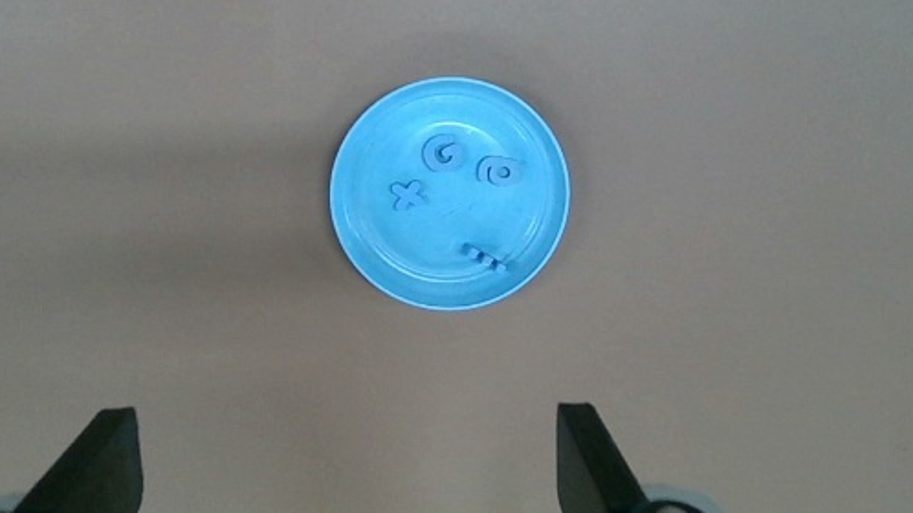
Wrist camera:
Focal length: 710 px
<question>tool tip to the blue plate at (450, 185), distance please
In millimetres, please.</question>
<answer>446</answer>
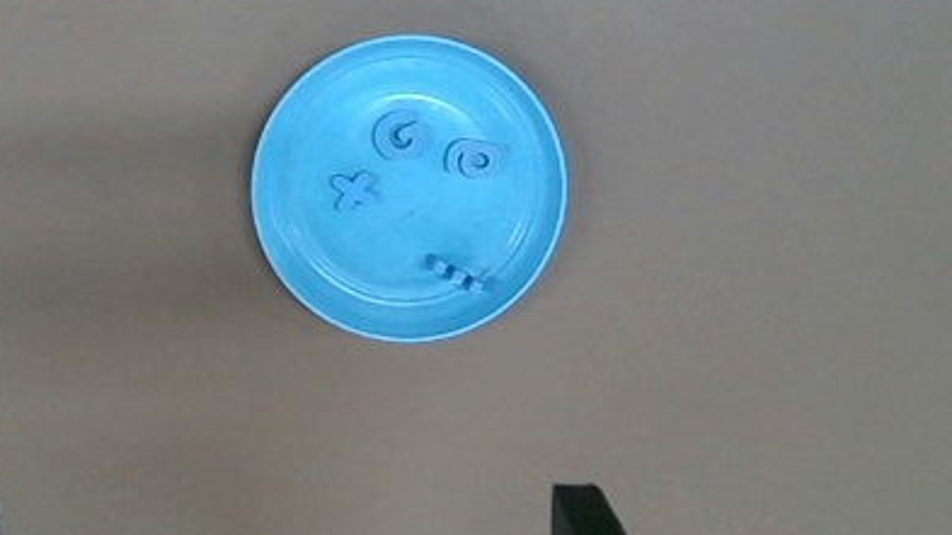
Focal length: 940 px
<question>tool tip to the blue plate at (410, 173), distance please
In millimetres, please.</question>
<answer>449</answer>
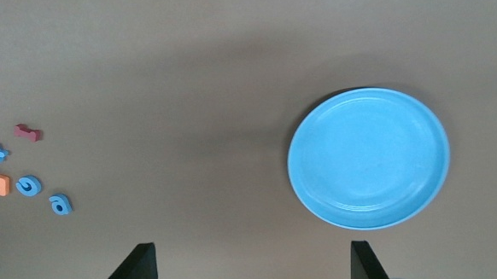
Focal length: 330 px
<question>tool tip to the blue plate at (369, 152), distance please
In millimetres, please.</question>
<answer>297</answer>
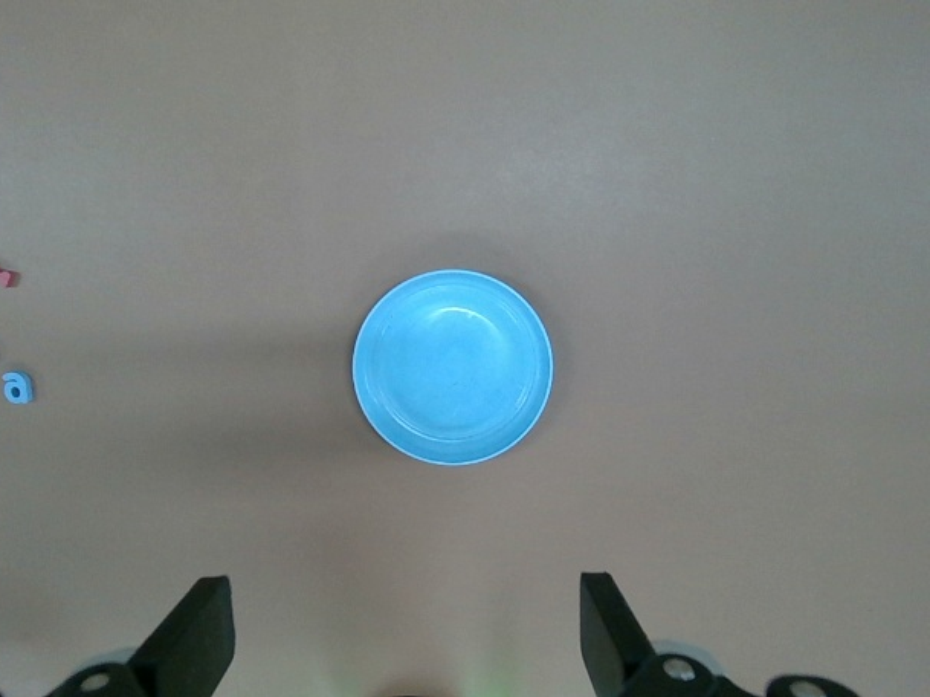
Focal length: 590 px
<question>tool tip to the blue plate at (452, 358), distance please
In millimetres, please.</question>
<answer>443</answer>
